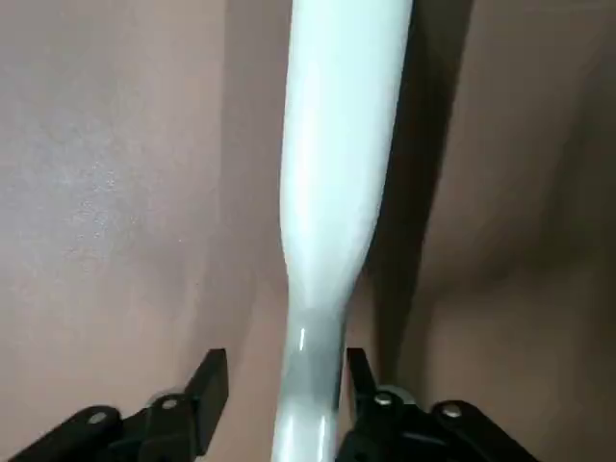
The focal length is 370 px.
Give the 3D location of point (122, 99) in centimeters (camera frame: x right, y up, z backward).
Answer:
(-9.1, 6.5, -18.0)

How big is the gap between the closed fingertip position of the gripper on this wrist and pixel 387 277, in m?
0.072

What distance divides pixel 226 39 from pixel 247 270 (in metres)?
0.113

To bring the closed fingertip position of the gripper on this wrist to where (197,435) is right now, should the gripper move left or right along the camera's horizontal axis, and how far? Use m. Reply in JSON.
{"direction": "left", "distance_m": 0.025}

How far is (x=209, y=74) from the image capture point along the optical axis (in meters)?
0.176

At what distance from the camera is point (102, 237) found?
0.197m

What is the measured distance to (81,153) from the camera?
187mm

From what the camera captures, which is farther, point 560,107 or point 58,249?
point 58,249

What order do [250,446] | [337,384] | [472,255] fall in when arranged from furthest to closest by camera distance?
[250,446], [472,255], [337,384]

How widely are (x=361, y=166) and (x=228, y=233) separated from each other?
9.1cm

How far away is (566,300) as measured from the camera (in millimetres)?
197

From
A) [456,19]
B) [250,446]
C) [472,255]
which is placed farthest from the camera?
[250,446]

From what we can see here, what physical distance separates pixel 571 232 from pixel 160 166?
211mm

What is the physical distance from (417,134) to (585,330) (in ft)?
0.467

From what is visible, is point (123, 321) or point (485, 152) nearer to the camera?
point (485, 152)

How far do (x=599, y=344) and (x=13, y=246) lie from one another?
0.322 metres

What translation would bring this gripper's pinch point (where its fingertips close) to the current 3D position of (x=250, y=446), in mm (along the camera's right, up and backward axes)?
(-27, -75, -69)

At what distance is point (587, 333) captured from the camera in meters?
0.201

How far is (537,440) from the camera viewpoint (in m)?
0.218

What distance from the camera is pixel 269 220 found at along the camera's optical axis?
0.192 metres

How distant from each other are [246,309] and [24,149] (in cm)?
13.9

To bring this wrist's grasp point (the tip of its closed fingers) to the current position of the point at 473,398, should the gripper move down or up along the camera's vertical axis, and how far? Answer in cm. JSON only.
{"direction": "down", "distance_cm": 4.1}

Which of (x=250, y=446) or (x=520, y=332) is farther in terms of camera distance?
(x=250, y=446)

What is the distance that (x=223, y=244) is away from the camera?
19.5 cm

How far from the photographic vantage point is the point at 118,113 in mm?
182

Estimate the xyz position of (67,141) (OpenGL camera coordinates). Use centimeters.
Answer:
(-12.1, 4.6, -18.5)

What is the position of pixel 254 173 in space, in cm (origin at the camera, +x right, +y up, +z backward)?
(-2.7, 2.9, -18.6)
